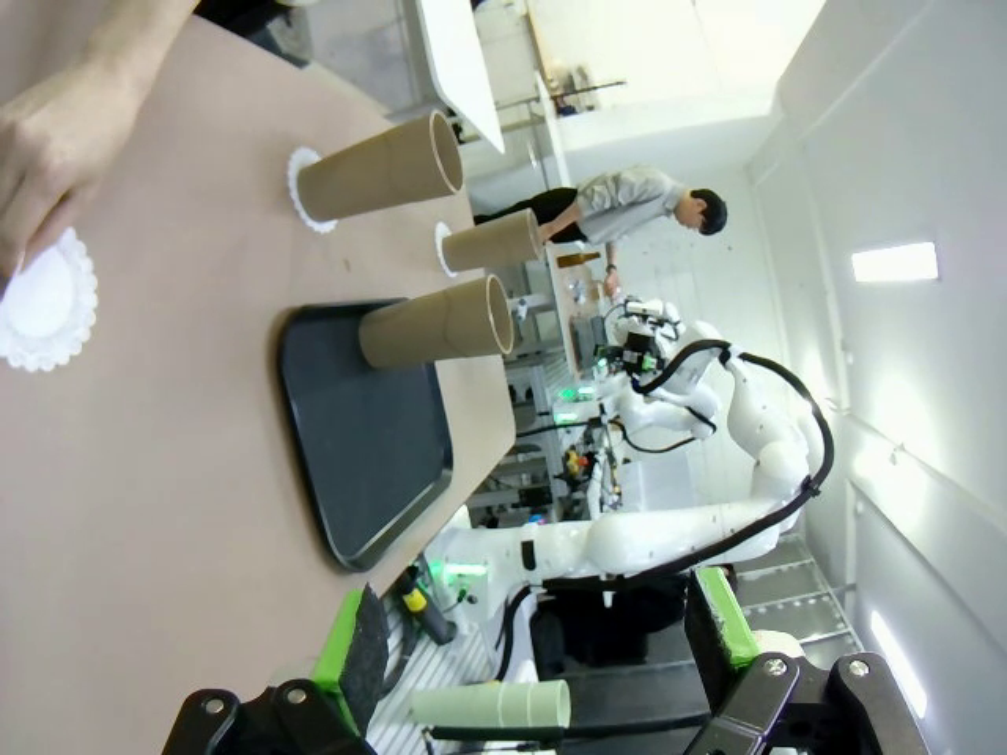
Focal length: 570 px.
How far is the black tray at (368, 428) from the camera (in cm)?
62.2
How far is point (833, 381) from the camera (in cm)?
390.9
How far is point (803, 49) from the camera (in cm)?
309.2
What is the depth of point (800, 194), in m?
3.897
